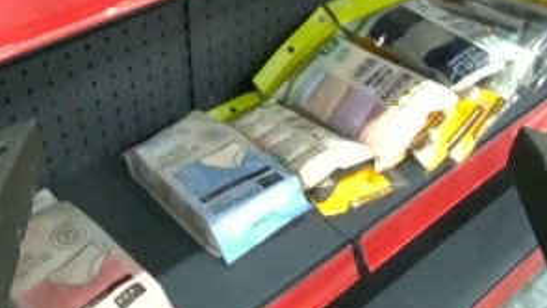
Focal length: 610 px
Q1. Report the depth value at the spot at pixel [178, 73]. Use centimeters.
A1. Approximately 79.7cm.

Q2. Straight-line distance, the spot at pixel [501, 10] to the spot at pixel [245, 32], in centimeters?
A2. I'd say 42.5cm.

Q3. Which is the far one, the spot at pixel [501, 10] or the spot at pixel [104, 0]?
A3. Looks like the spot at pixel [501, 10].

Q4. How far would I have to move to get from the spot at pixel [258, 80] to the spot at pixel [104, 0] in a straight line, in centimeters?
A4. Close to 58.9cm.

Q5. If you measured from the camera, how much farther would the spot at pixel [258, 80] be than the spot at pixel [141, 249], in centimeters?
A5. 20.2cm farther.

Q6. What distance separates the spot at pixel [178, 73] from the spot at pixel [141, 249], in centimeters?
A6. Somewhere around 25.5cm.

